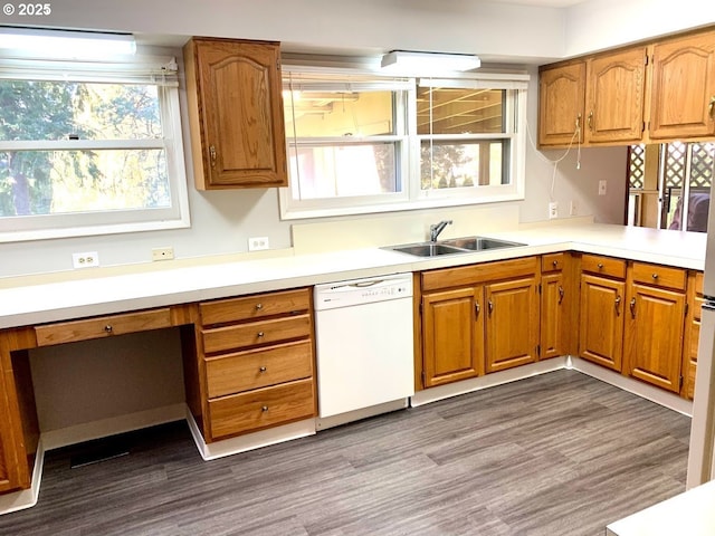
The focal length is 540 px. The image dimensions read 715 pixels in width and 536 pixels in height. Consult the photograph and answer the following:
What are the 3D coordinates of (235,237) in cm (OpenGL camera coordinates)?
(-75, 19, -328)

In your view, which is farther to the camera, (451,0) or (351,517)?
(451,0)

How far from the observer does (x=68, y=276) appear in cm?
289

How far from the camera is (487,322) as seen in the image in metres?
3.44

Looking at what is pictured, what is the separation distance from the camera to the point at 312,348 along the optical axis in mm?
2928

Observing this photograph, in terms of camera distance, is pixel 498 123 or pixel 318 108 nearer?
pixel 318 108

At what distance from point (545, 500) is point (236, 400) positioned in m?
1.55

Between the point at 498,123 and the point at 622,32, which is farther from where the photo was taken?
the point at 498,123

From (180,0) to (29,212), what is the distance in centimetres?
136

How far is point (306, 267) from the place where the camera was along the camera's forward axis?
3035 millimetres

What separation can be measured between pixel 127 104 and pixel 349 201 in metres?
1.45

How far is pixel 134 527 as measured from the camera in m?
2.31

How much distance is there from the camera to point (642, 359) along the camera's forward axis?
10.7ft

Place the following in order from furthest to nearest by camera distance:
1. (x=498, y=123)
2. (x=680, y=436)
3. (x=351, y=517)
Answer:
(x=498, y=123) → (x=680, y=436) → (x=351, y=517)

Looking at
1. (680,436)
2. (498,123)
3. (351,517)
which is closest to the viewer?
(351,517)

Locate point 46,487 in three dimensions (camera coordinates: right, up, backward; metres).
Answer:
(-1.53, -1.08, -2.63)

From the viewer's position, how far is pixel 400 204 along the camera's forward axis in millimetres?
3742

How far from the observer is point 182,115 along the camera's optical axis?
3043mm

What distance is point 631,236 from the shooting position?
379 centimetres

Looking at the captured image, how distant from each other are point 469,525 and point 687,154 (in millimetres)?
5828

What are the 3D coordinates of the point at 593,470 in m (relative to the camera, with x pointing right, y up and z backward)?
(1.15, -0.98, -2.60)

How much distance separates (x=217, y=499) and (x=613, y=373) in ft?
8.49

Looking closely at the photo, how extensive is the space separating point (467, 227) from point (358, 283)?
136 cm
